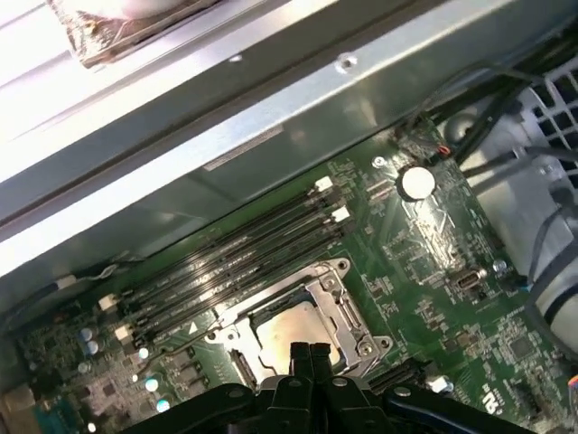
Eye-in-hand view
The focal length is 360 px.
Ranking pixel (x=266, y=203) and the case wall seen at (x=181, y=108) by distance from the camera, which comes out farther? pixel (x=266, y=203)
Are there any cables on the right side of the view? Yes, several dark cables run along the right side.
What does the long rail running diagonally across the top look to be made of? Bare silvery metal
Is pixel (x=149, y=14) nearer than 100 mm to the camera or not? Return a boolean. false
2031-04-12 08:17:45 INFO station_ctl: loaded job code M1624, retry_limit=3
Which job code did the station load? The station loaded job code M1624.
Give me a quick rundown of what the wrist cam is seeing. Looking down into an open metal chassis with a green circuit board inside. There's a CPU socket with a processor in it, a row of dark memory slots beside it, and a round coin cell toward the upper right. Black gripper fingers come in from the bottom edge, and cables run along the right side.
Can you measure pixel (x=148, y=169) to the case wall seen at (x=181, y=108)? about 16 mm
